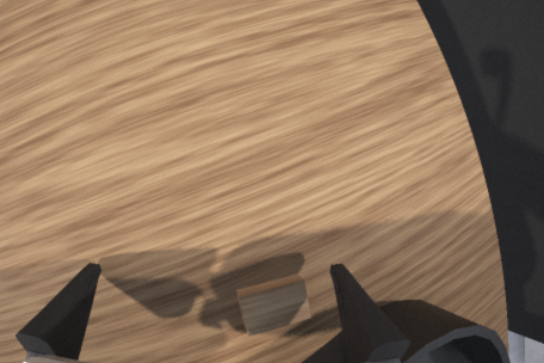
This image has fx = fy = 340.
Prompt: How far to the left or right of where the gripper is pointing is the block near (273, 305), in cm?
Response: 2.6 to the right

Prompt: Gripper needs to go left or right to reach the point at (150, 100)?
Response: left

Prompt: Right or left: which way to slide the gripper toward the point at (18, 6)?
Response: left

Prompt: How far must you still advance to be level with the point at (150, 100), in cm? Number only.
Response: 4.4

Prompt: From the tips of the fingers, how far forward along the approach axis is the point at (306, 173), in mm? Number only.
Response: 35

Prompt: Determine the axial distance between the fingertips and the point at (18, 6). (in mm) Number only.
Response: 62

